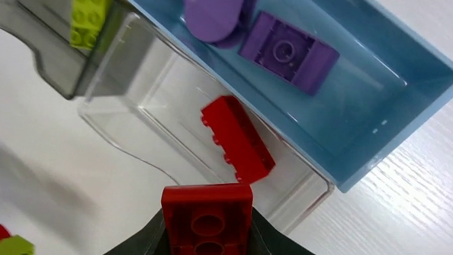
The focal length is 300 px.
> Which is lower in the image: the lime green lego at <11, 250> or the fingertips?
the lime green lego at <11, 250>
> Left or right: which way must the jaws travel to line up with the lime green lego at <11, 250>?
left
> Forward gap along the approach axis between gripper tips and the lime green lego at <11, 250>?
1.4 cm
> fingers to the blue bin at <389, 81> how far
14.9 cm
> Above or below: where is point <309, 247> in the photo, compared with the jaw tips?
below
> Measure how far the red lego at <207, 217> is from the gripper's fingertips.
3.2 cm
